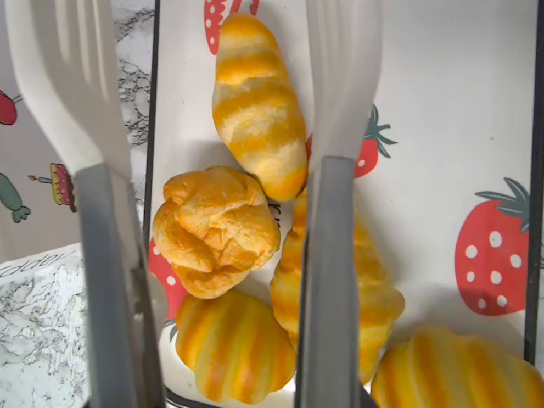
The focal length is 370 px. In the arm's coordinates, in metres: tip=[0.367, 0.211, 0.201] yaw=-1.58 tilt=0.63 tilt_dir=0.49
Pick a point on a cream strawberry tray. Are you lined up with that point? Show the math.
Cream strawberry tray: at (449, 169)
Going straight down, the gripper lands at: (314, 254)
Offset right in the image ≈ 0.089 m
Offset up in the image ≈ 0.057 m
Image right, in the arm's axes = (cos(yaw), sin(yaw)) = (cos(-1.58), sin(-1.58)) = (-0.009, -1.000)
Image up, in the arm's axes = (-sin(yaw), cos(yaw)) = (1.000, -0.009)
Move = offset right * image right + offset up * image up = 0.089 * (-0.009, -1.000) + 0.057 * (1.000, -0.009) = (0.056, -0.090) m
Goal = tip + move = (0.367, 0.211) + (0.056, -0.090) = (0.423, 0.121) m
Distance to move = sqrt(0.056^2 + (-0.090)^2) = 0.106 m
Lined up (within 0.02 m)? 0.106 >= 0.02, so no
